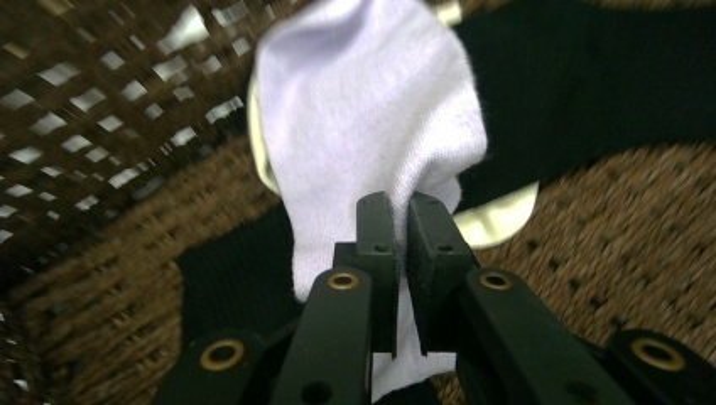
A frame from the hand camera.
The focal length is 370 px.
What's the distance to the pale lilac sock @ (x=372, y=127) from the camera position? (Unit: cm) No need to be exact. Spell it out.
Thirteen centimetres
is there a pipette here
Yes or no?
No
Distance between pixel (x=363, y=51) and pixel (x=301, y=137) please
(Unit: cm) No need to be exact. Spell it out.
Four centimetres
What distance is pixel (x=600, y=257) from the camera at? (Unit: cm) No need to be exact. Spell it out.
Sixteen centimetres
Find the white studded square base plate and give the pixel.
Not found
